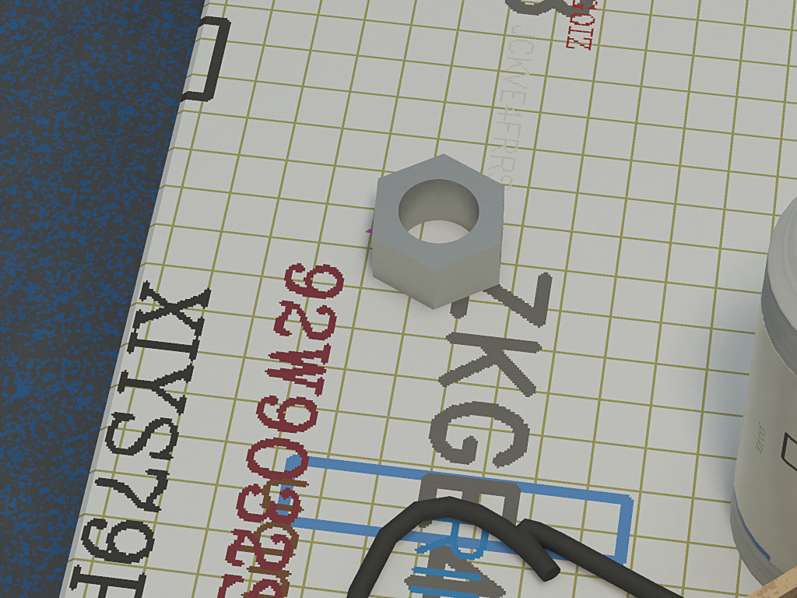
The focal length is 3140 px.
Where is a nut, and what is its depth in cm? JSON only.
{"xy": [444, 201], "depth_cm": 96.1}
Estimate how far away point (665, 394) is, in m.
0.930
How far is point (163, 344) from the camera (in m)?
0.942
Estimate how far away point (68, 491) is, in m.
1.924
